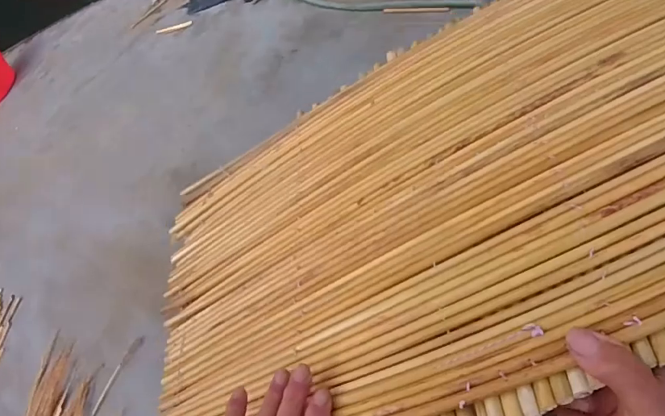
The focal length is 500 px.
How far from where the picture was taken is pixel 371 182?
0.417 metres

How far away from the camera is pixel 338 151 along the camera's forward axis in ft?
1.563

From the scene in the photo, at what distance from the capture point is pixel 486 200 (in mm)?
323

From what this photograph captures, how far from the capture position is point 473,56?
16.82 inches

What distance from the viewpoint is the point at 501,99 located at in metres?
0.369

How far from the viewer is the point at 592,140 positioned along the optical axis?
0.291m

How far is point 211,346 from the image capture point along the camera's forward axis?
0.449 m

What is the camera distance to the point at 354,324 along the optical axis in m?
0.343

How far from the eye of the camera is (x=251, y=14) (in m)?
1.465
